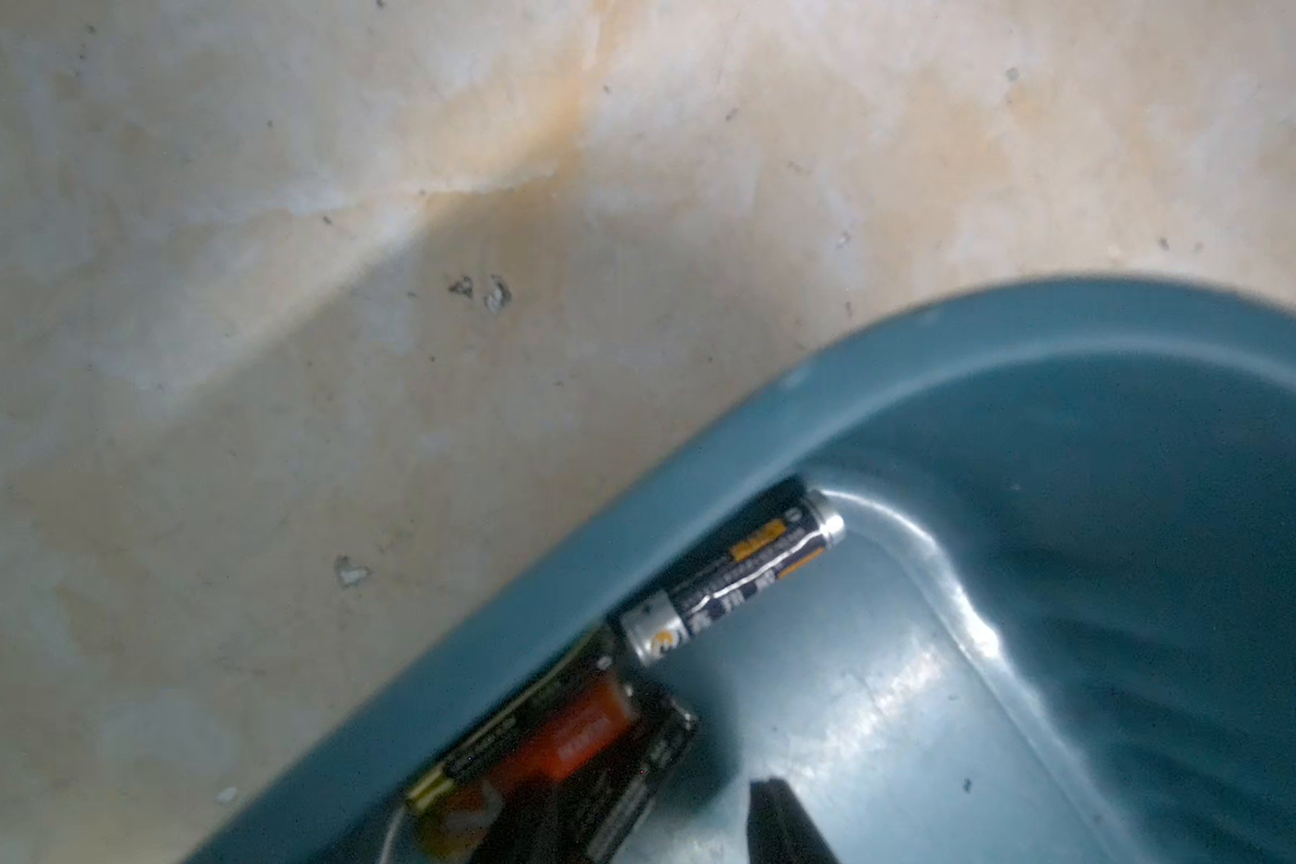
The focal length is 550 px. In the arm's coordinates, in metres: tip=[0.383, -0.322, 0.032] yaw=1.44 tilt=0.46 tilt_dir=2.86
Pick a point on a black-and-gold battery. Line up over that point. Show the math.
Black-and-gold battery: at (630, 802)
Going straight down, the gripper lands at: (665, 786)
Offset right in the image ≈ -0.007 m
Offset up in the image ≈ -0.002 m
Image right, in the arm's axes = (cos(yaw), sin(yaw)) = (cos(1.44), sin(1.44)) = (0.130, 0.991)
Image up, in the arm's axes = (-sin(yaw), cos(yaw)) = (-0.991, 0.130)
Move = offset right · image right + offset up · image up = -0.007 · (0.130, 0.991) + (-0.002) · (-0.991, 0.130) = (0.001, -0.007) m
New position = tip + move = (0.383, -0.322) + (0.001, -0.007) = (0.384, -0.329) m
Distance to move = √(0.001² + (-0.007)²) = 0.007 m
Already lined up (within 0.02 m)? 0.007 < 0.02, so yes
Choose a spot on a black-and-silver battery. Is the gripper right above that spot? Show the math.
Black-and-silver battery: at (728, 579)
Going straight down, the gripper lands at: (665, 786)
Offset right in the image ≈ 0.010 m
Offset up in the image ≈ 0.036 m
Image right, in the arm's axes = (cos(yaw), sin(yaw)) = (cos(1.44), sin(1.44)) = (0.130, 0.991)
Image up, in the arm's axes = (-sin(yaw), cos(yaw)) = (-0.991, 0.130)
Move = offset right · image right + offset up · image up = 0.010 · (0.130, 0.991) + 0.036 · (-0.991, 0.130) = (-0.034, 0.015) m
New position = tip + move = (0.383, -0.322) + (-0.034, 0.015) = (0.349, -0.307) m
Distance to move = √((-0.034)² + 0.015²) = 0.037 m
Lined up (within 0.02 m)? 0.037 ≥ 0.02, so no
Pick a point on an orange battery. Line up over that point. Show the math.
Orange battery: at (579, 738)
Going straight down, the gripper lands at: (665, 786)
Offset right in the image ≈ -0.016 m
Offset up in the image ≈ 0.010 m
Image right, in the arm's axes = (cos(yaw), sin(yaw)) = (cos(1.44), sin(1.44)) = (0.130, 0.991)
Image up, in the arm's axes = (-sin(yaw), cos(yaw)) = (-0.991, 0.130)
Move = offset right · image right + offset up · image up = -0.016 · (0.130, 0.991) + 0.010 · (-0.991, 0.130) = (-0.012, -0.015) m
New position = tip + move = (0.383, -0.322) + (-0.012, -0.015) = (0.371, -0.337) m
Distance to move = √((-0.012)² + (-0.015)²) = 0.019 m
Already lined up (within 0.02 m)? 0.019 < 0.02, so yes
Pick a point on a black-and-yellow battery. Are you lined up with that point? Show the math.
Black-and-yellow battery: at (487, 751)
Going straight down, the gripper lands at: (665, 786)
Offset right in the image ≈ -0.032 m
Offset up in the image ≈ 0.008 m
Image right, in the arm's axes = (cos(yaw), sin(yaw)) = (cos(1.44), sin(1.44)) = (0.130, 0.991)
Image up, in the arm's axes = (-sin(yaw), cos(yaw)) = (-0.991, 0.130)
Move = offset right · image right + offset up · image up = -0.032 · (0.130, 0.991) + 0.008 · (-0.991, 0.130) = (-0.012, -0.031) m
New position = tip + move = (0.383, -0.322) + (-0.012, -0.031) = (0.371, -0.353) m
Distance to move = √((-0.012)² + (-0.031)²) = 0.033 m
Lined up (within 0.02 m)? 0.033 ≥ 0.02, so no
